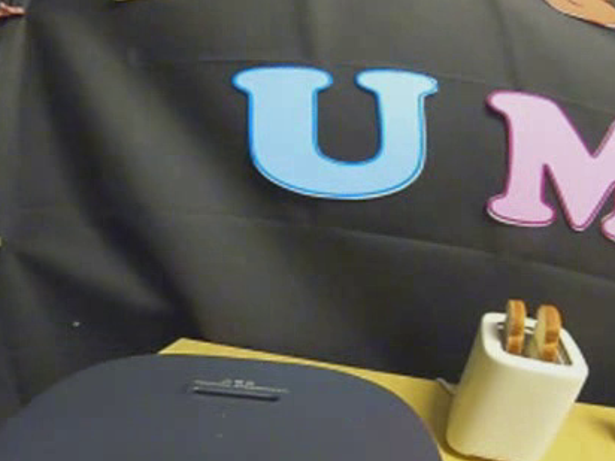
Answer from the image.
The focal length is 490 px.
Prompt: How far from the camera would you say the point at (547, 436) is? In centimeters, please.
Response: 44.4 cm

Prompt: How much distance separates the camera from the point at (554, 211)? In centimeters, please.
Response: 74.2 cm

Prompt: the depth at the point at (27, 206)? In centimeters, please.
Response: 82.6 cm

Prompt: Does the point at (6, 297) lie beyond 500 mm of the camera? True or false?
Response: true

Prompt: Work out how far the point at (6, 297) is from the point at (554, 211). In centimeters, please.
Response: 109.6 cm

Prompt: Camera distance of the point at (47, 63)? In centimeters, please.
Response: 75.7 cm

